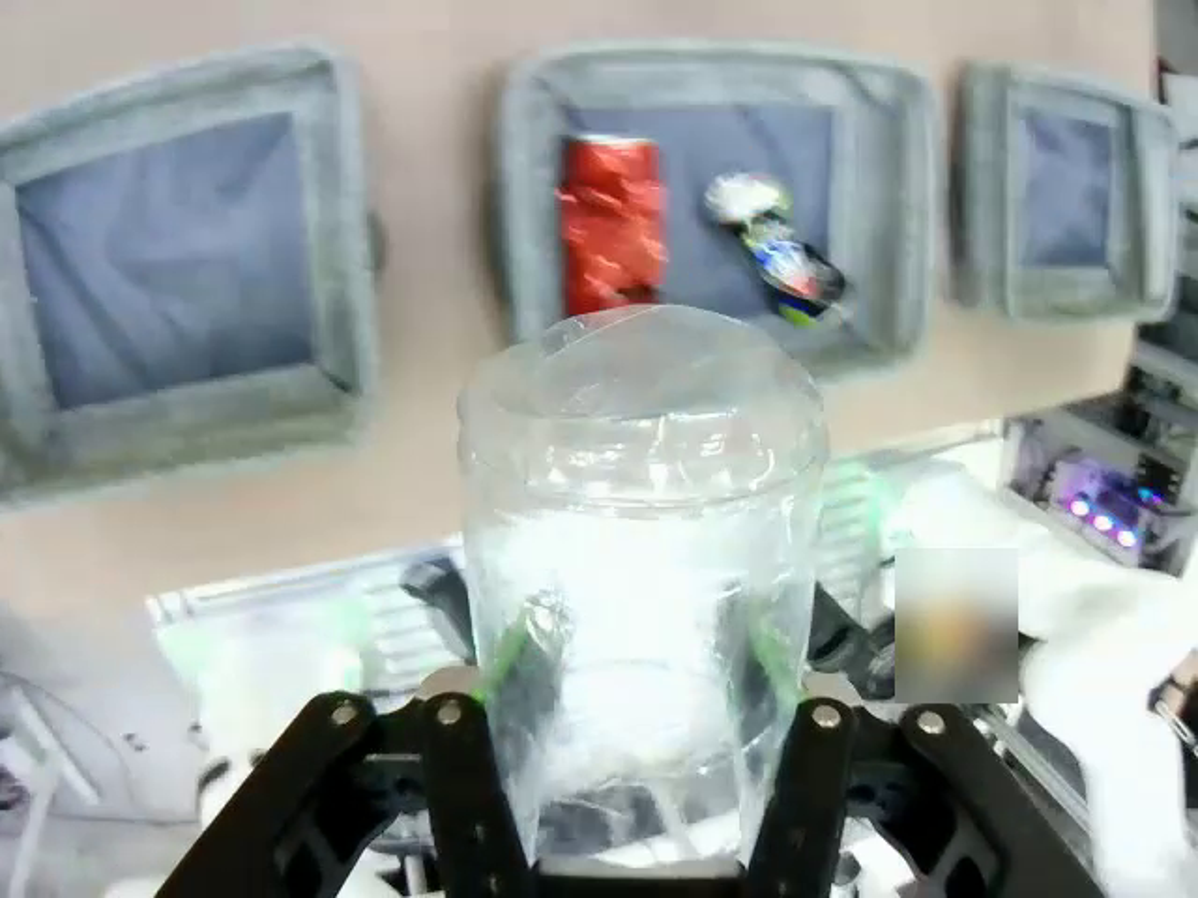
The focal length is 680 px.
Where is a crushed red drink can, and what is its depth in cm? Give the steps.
Pixel: (609, 195)
Edge pixels: (562, 226), (661, 220)
Size in pixels = sqrt((661 - 562)^2 + (226 - 220)^2) = 99 px
Actual size ≈ 6.0 cm
Distance from the camera = focal length * actual size / size in pixels = 680 * 6.0 / 99 = 41.2 cm
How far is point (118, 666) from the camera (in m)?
1.355
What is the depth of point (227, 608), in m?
0.613
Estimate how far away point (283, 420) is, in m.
0.388
